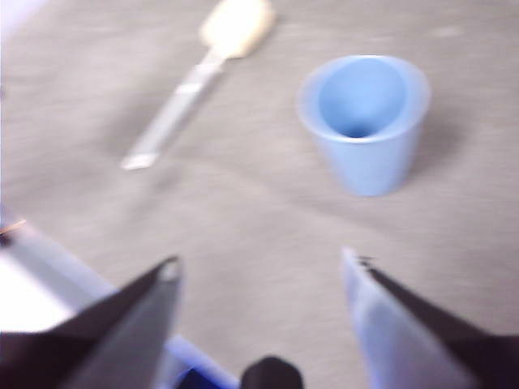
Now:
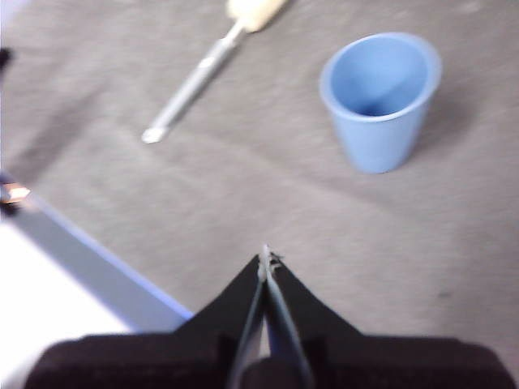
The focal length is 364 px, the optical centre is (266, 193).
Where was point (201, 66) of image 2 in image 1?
[187, 91]
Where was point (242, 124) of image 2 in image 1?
[231, 149]
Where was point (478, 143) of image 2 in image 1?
[473, 162]
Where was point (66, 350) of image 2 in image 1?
on the gripper
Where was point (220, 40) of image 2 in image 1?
[207, 66]
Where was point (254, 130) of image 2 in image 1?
[244, 154]
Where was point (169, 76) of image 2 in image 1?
[155, 102]
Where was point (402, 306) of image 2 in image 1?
hidden
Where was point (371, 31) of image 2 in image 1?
[357, 55]
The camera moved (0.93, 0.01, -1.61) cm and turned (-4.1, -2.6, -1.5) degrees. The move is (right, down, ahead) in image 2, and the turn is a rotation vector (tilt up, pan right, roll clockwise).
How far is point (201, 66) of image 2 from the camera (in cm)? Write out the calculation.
In image 1: (187, 91)
Lens distortion: small
With the camera's turn undone = (187, 91) rotated by (4.1, 2.6, 1.5) degrees = (206, 61)
Disparity in x = 206 - 201 = 5 px, too small to triangulate
Depth ≈ 48.0 cm
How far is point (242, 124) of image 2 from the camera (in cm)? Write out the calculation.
In image 1: (231, 149)
Lens distortion: small
With the camera's turn undone = (231, 149) rotated by (4.1, 2.6, 1.5) degrees = (249, 122)
Disparity in x = 249 - 242 = 7 px, too small to triangulate
Depth ≈ 43.3 cm
